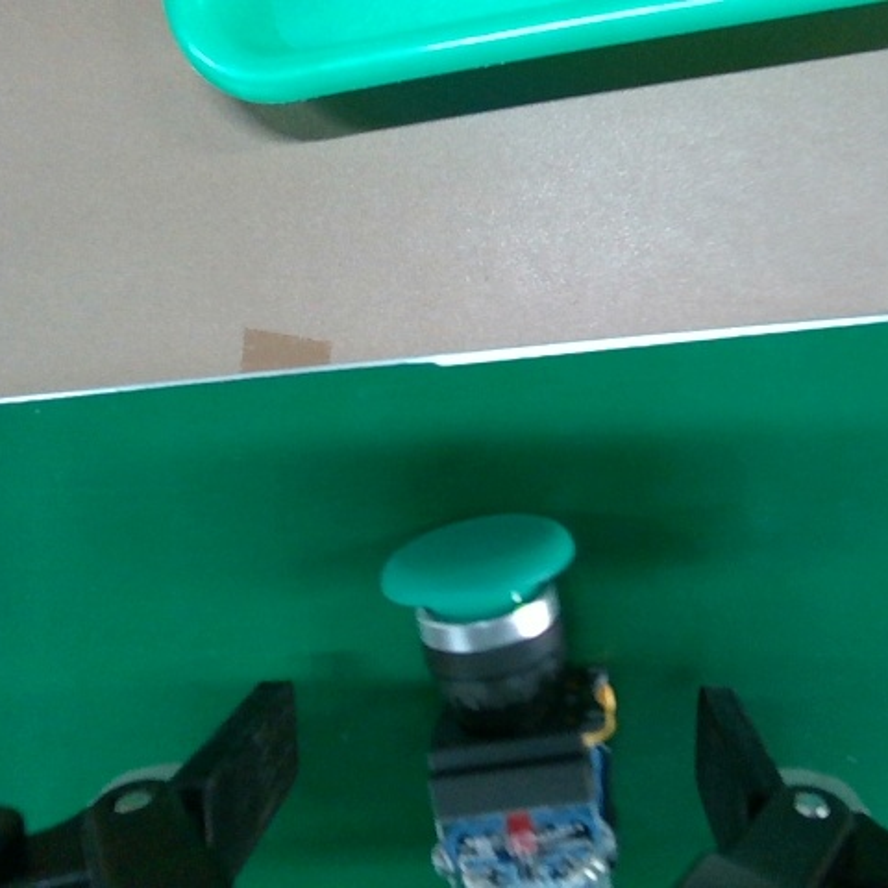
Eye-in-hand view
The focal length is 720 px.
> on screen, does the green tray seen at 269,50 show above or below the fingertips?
above
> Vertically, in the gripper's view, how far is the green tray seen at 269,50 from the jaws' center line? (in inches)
up 6.6 inches
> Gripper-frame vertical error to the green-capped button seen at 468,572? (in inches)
up 1.5 inches
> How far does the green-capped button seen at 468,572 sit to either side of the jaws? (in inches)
left 0.2 inches
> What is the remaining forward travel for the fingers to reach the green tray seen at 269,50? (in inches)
2.4 inches
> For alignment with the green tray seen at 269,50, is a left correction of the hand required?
yes
